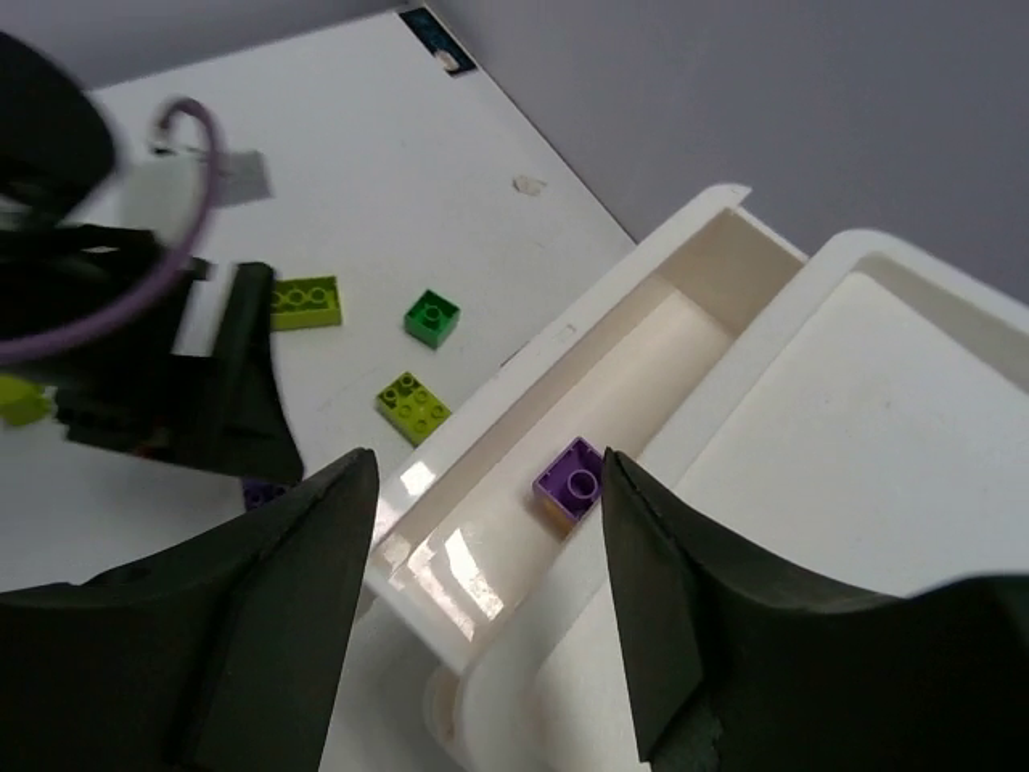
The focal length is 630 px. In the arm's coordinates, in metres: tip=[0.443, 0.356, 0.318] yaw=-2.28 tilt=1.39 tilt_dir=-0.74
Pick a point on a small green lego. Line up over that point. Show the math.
Small green lego: pixel (409, 406)
Where the gripper would land: (440, 589)
Offset right in the picture ≈ -0.022 m
Offset up in the picture ≈ 0.154 m
Picture right, in the arm's axes = (cos(yaw), sin(yaw)) = (cos(-2.28), sin(-2.28)) = (-0.651, -0.759)
Picture up, in the arm's axes = (-sin(yaw), cos(yaw)) = (0.759, -0.651)
Move = offset right × picture right + offset up × picture up = -0.022 × (-0.651, -0.759) + 0.154 × (0.759, -0.651) = (0.131, -0.084) m
Goal = tip + move = (0.443, 0.356) + (0.131, -0.084) = (0.574, 0.272) m
Length of the move = √(0.131² + (-0.084)²) = 0.156 m
Lined up to begin with (within 0.02 m)? 0.156 ≥ 0.02, so no
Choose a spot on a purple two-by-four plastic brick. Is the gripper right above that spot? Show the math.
Purple two-by-four plastic brick: pixel (569, 483)
Where the gripper would land: (440, 589)
Offset right in the picture ≈ 0.051 m
Offset up in the picture ≈ 0.039 m
Picture right, in the arm's axes = (cos(yaw), sin(yaw)) = (cos(-2.28), sin(-2.28)) = (-0.651, -0.759)
Picture up, in the arm's axes = (-sin(yaw), cos(yaw)) = (0.759, -0.651)
Move = offset right × picture right + offset up × picture up = 0.051 × (-0.651, -0.759) + 0.039 × (0.759, -0.651) = (-0.004, -0.064) m
Goal = tip + move = (0.443, 0.356) + (-0.004, -0.064) = (0.439, 0.292) m
Length of the move = √((-0.004)² + (-0.064)²) = 0.064 m
Lined up (within 0.02 m)? 0.064 ≥ 0.02, so no
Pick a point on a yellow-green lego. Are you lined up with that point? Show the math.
Yellow-green lego: pixel (23, 401)
Where the gripper would land: (440, 589)
Offset right in the picture ≈ -0.268 m
Offset up in the picture ≈ 0.131 m
Picture right, in the arm's axes = (cos(yaw), sin(yaw)) = (cos(-2.28), sin(-2.28)) = (-0.651, -0.759)
Picture up, in the arm's axes = (-sin(yaw), cos(yaw)) = (0.759, -0.651)
Move = offset right × picture right + offset up × picture up = -0.268 × (-0.651, -0.759) + 0.131 × (0.759, -0.651) = (0.274, 0.118) m
Goal = tip + move = (0.443, 0.356) + (0.274, 0.118) = (0.717, 0.474) m
Length of the move = √(0.274² + 0.118²) = 0.298 m
Lined up (within 0.02 m)? 0.298 ≥ 0.02, so no
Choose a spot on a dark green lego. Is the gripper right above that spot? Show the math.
Dark green lego: pixel (430, 320)
Where the gripper would land: (440, 589)
Offset right in the picture ≈ -0.012 m
Offset up in the picture ≈ 0.226 m
Picture right, in the arm's axes = (cos(yaw), sin(yaw)) = (cos(-2.28), sin(-2.28)) = (-0.651, -0.759)
Picture up, in the arm's axes = (-sin(yaw), cos(yaw)) = (0.759, -0.651)
Move = offset right × picture right + offset up × picture up = -0.012 × (-0.651, -0.759) + 0.226 × (0.759, -0.651) = (0.179, -0.138) m
Goal = tip + move = (0.443, 0.356) + (0.179, -0.138) = (0.622, 0.218) m
Length of the move = √(0.179² + (-0.138)²) = 0.226 m
Lined up (within 0.02 m)? 0.226 ≥ 0.02, so no
